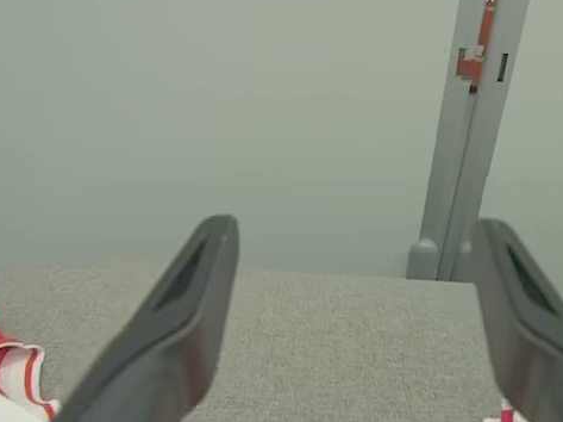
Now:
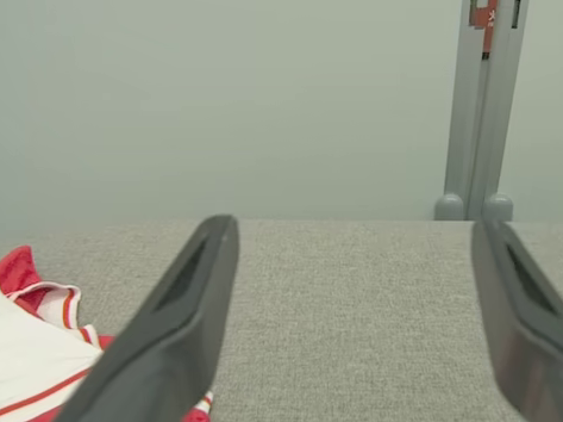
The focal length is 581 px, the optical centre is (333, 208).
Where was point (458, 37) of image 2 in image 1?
[444, 85]
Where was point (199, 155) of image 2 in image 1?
[173, 185]
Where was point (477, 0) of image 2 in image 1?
[466, 52]
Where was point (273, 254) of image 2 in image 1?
[252, 315]
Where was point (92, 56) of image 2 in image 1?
[68, 77]
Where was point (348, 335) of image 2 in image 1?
[331, 419]
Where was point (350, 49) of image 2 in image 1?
[336, 89]
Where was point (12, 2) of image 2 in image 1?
out of view
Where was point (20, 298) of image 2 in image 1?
out of view
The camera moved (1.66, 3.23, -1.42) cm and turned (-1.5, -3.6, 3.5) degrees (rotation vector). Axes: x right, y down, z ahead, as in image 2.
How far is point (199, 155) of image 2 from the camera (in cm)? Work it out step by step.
In image 1: (173, 185)
Lens distortion: small
Corrected for the turn = (173, 185) rotated by (1.5, 3.6, -3.5) degrees = (210, 179)
Disparity in y = 179 − 155 = 24 px
Pixels from centre = 179 − 208 = -29 px
Depth = (focal length × move down − pixels from centre × move ahead) / disparity = (581 × 3.23 − (-29) × (-1.42)) / 24 = (1876.63 − 41.18) / 24 = 1835.45 / 24 = 76.5 cm
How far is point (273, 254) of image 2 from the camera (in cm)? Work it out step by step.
In image 1: (252, 315)
Lens distortion: small
Corrected for the turn = (252, 315) rotated by (1.5, 3.6, -3.5) degrees = (295, 302)
Disparity in y = 302 − 254 = 48 px
Pixels from centre = 302 − 208 = 94 px
Depth = (focal length × move down − pixels from centre × move ahead) / disparity = (581 × 3.23 − 94 × (-1.42)) / 48 = (1876.63 − (-133.48)) / 48 = 2010.11 / 48 = 41.9 cm
